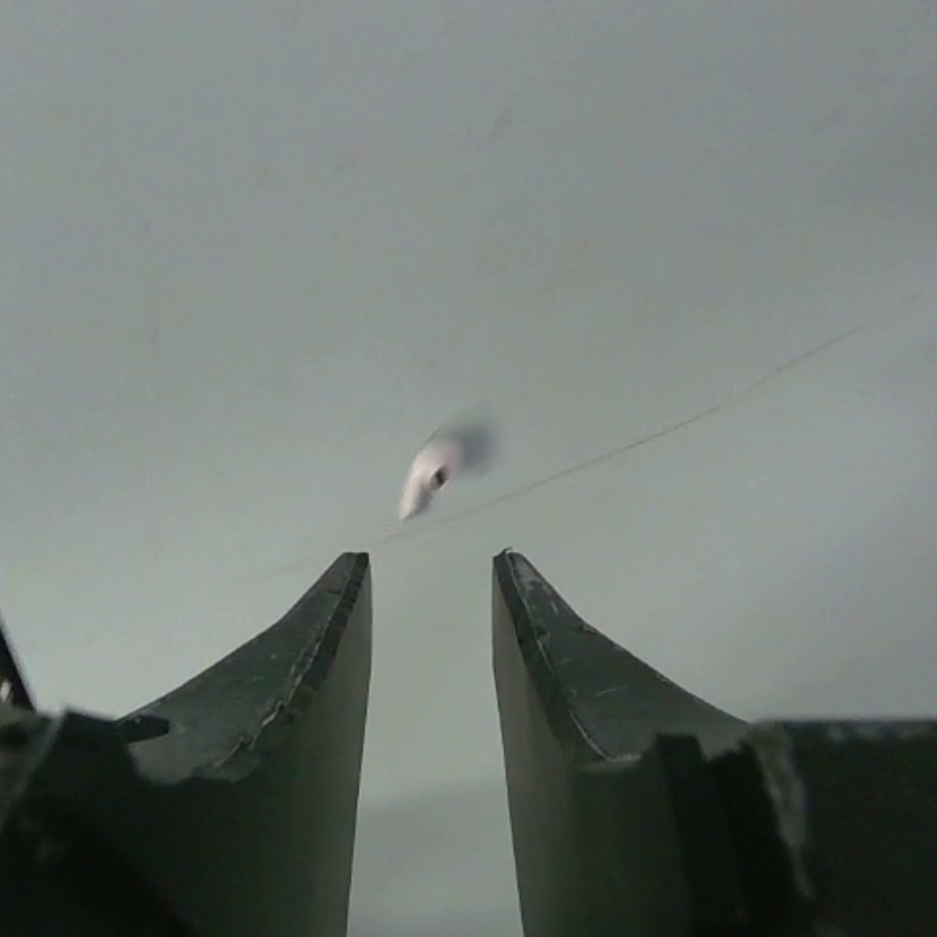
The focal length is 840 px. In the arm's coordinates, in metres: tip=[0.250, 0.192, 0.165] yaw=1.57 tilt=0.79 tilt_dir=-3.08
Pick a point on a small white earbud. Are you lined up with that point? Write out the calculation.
Small white earbud: at (434, 469)
Where the gripper would land if lowered vertically: (461, 477)
Gap right in the image ~ -0.009 m
Gap up in the image ~ 0.003 m
Image right, in the arm's axes = (cos(yaw), sin(yaw)) = (cos(1.57), sin(1.57)) = (0.001, 1.000)
Image up, in the arm's axes = (-sin(yaw), cos(yaw)) = (-1.000, 0.001)
Move = gap right * image right + gap up * image up = -0.009 * (0.001, 1.000) + 0.003 * (-1.000, 0.001) = (-0.003, -0.009) m
Target = tip + move = (0.250, 0.192) + (-0.003, -0.009) = (0.247, 0.183) m
Length of the move = sqrt((-0.003)**2 + (-0.009)**2) = 0.009 m
Lined up (within 0.02 m)? 0.009 < 0.02, so yes
